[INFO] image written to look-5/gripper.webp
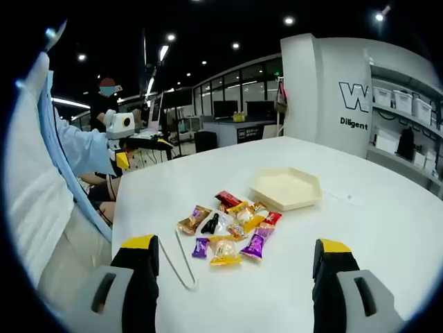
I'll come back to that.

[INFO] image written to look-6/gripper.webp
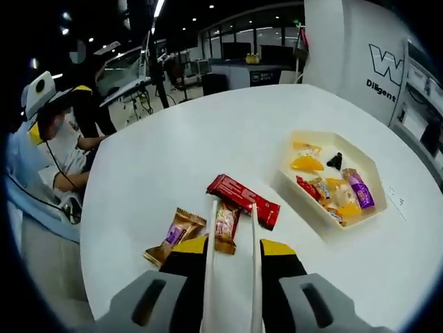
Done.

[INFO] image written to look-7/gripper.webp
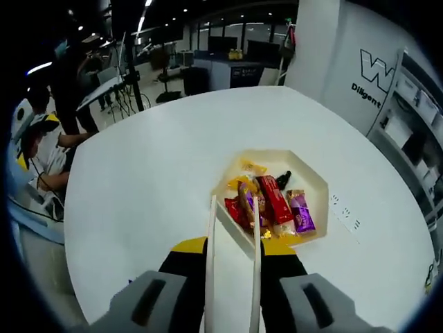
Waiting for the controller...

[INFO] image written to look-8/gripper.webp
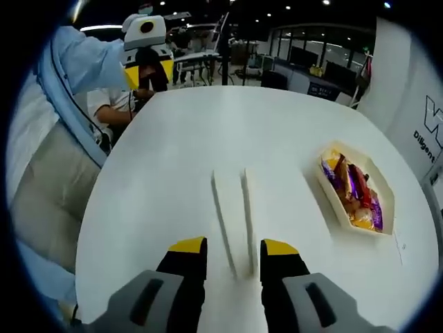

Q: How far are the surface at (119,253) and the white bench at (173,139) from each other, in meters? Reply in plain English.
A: About 0.2m apart.
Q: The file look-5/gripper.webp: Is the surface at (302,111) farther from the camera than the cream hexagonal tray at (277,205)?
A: Yes.
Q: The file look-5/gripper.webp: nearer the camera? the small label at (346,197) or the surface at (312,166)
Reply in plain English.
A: The small label at (346,197) is in front.
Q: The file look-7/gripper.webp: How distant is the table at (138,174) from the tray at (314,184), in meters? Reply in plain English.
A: Best guess: 0.4m.
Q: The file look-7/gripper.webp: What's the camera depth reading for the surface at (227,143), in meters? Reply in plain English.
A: Approximately 0.3m.
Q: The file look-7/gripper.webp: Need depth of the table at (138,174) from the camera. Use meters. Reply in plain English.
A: The camera is 0.3m from the table at (138,174).
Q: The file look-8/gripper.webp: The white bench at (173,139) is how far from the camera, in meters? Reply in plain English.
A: It's roughly 0.3m from the lens.
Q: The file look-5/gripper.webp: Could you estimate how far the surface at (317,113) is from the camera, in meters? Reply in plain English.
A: I'd estimate 2.0m.
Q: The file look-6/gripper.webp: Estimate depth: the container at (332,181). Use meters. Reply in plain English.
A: 0.2m, roughly.
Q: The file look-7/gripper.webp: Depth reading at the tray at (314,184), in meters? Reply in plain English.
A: I'd estimate 0.3m.
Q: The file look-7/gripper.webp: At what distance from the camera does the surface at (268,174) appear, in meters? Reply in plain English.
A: 0.3m from the camera.
